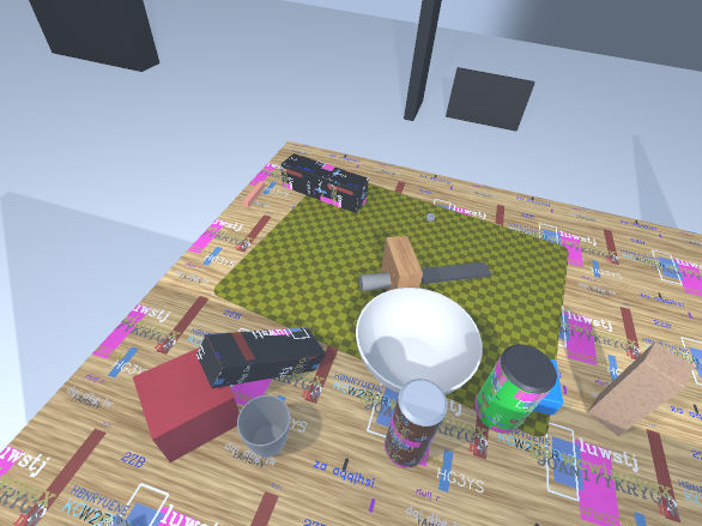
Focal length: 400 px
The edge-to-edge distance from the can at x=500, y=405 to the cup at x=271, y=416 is 25.2 centimeters.
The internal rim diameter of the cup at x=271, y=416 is 5.7 centimeters.
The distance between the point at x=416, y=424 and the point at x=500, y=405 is 14.7 centimeters.
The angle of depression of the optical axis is 45°.
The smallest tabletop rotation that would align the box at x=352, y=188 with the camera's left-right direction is 27°.
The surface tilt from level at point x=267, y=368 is 89°.
